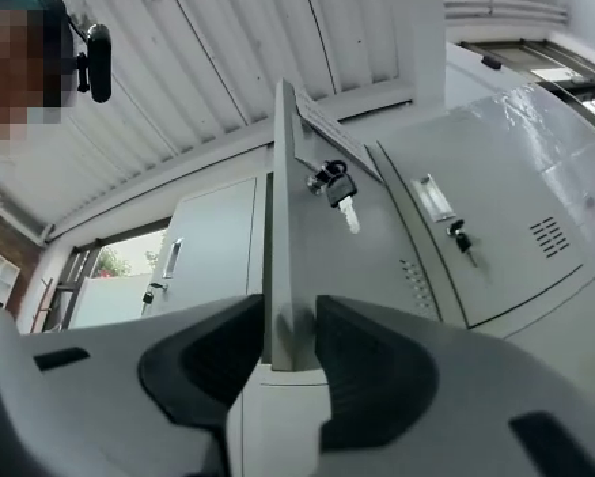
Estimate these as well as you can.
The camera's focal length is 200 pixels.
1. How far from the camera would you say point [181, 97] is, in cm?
It's roughly 117.7 cm from the lens.
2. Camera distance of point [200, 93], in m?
Depth: 1.179 m.
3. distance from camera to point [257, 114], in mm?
Approximately 1392 mm.
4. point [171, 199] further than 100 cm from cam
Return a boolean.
True
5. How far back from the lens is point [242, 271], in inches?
I'd estimate 15.2 in.
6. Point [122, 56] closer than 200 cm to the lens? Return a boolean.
True
